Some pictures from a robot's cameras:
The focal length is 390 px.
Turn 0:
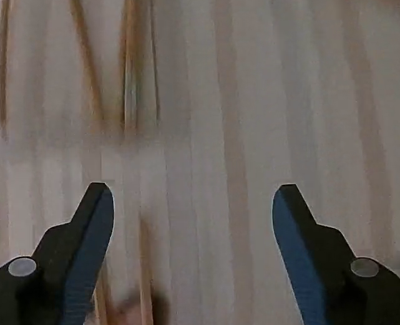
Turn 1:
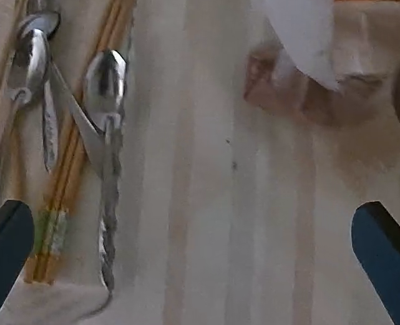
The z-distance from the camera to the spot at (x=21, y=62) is 27.0 centimetres.
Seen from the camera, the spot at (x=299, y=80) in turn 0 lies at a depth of 23.1 centimetres.
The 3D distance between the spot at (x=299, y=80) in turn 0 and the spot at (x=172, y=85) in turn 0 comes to 8.2 centimetres.
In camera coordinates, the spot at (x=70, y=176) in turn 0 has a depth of 25.6 centimetres.
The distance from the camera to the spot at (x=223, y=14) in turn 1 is 29.0 centimetres.
